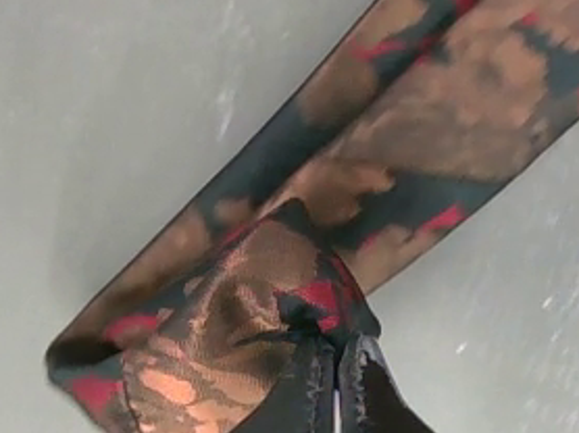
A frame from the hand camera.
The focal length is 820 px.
Q1. In three-dimensional space, how far apart are pixel x=400, y=209 and pixel x=86, y=17?
A. 3.2 inches B. 5.7 inches
A1. A. 3.2 inches

Q2. please estimate depth for pixel x=275, y=175
A. 2.0 inches B. 7.2 inches C. 3.8 inches
A2. B. 7.2 inches

Q3. I need to know which is nearer the camera, pixel x=86, y=17 or pixel x=255, y=423.
A. pixel x=86, y=17 B. pixel x=255, y=423
A3. B. pixel x=255, y=423

Q4. Estimate how far from the lens pixel x=519, y=180 is.
A. 4.3 inches B. 11.6 inches C. 19.0 inches D. 7.1 inches
A4. D. 7.1 inches

Q5. Compute the depth of pixel x=400, y=209 in camera coordinates.
A. 3.8 inches B. 6.8 inches
A5. B. 6.8 inches

